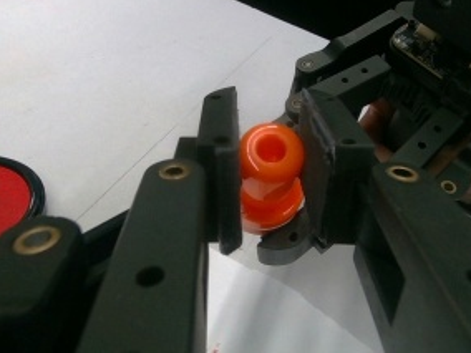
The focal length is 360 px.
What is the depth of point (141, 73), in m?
0.314
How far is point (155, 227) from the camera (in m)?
0.058
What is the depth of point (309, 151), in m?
0.094
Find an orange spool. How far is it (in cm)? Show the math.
Location: (271, 151)
Opposite edges: (271, 123), (271, 229)
Apparent span = 229 - 123 = 106 px
Actual span ≈ 3.1 cm
Distance = focal length · actual span / apparent span = 360 · 3.1 / 106 = 10.5 cm
